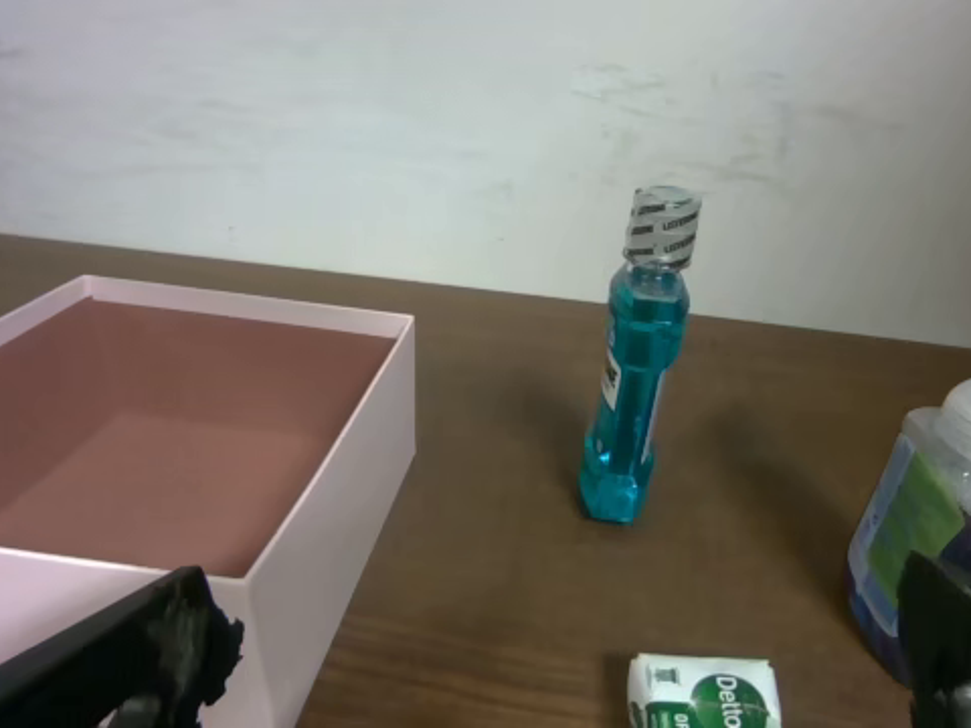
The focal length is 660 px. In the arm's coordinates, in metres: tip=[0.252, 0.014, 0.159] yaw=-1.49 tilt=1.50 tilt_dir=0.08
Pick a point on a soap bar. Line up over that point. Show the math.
Soap bar: pixel (686, 690)
Going straight down, the gripper lands: below the image
Error right in the image ~ 0.069 m
Error up in the image ~ 0.088 m
Image right, in the arm's axes = (cos(yaw), sin(yaw)) = (cos(-1.49), sin(-1.49)) = (0.081, -0.997)
Image up, in the arm's axes = (-sin(yaw), cos(yaw)) = (0.997, 0.081)
Move = error right * image right + error up * image up = 0.069 * (0.081, -0.997) + 0.088 * (0.997, 0.081) = (0.093, -0.062) m
New position = tip + move = (0.252, 0.014) + (0.093, -0.062) = (0.345, -0.048) m
Distance to move = sqrt(0.093**2 + (-0.062)**2) = 0.112 m
Lined up before moving (within 0.02 m)? 0.112 >= 0.02, so no
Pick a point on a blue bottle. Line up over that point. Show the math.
Blue bottle: pixel (646, 292)
Going straight down, the gripper lands: below the image
Error right in the image ~ 0.054 m
Error up in the image ~ 0.212 m
Image right, in the arm's axes = (cos(yaw), sin(yaw)) = (cos(-1.49), sin(-1.49)) = (0.081, -0.997)
Image up, in the arm's axes = (-sin(yaw), cos(yaw)) = (0.997, 0.081)
Move = error right * image right + error up * image up = 0.054 * (0.081, -0.997) + 0.212 * (0.997, 0.081) = (0.216, -0.037) m
New position = tip + move = (0.252, 0.014) + (0.216, -0.037) = (0.468, -0.023) m
Distance to move = sqrt(0.216**2 + (-0.037)**2) = 0.219 m
Lined up before moving (within 0.02 m)? 0.219 >= 0.02, so no
